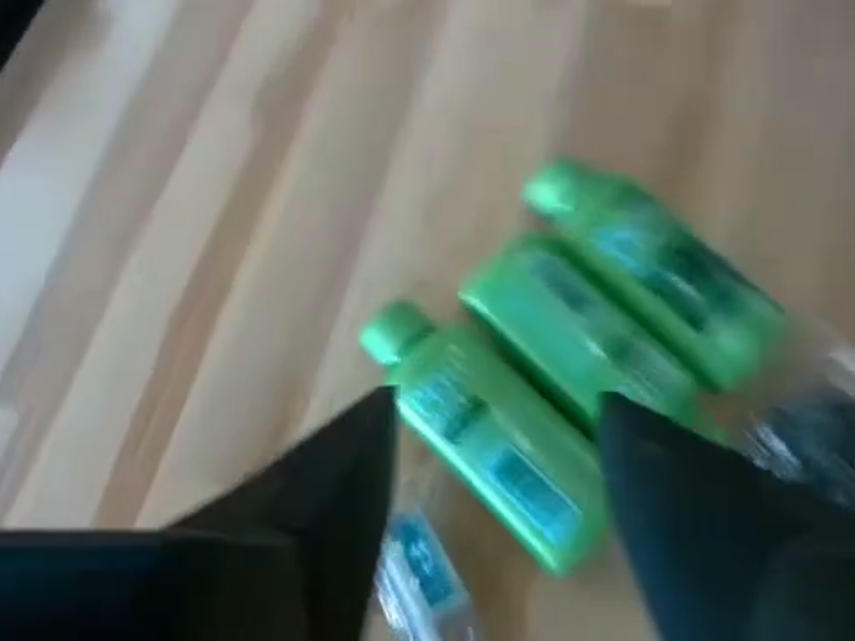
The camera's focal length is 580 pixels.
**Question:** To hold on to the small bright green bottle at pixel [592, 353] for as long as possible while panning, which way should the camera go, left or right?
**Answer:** Right

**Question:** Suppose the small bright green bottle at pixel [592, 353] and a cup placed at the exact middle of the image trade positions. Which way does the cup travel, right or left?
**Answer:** Right

